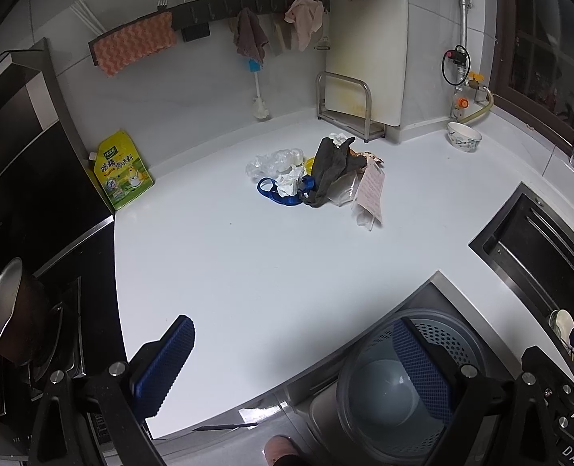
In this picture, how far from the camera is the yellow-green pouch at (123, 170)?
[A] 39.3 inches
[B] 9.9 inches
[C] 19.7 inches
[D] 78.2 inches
[C]
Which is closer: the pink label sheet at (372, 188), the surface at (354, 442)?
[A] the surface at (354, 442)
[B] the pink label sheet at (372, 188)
[A]
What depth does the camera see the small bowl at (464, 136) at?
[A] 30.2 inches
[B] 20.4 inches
[B]
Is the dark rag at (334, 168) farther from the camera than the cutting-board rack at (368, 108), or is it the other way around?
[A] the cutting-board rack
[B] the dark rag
[A]
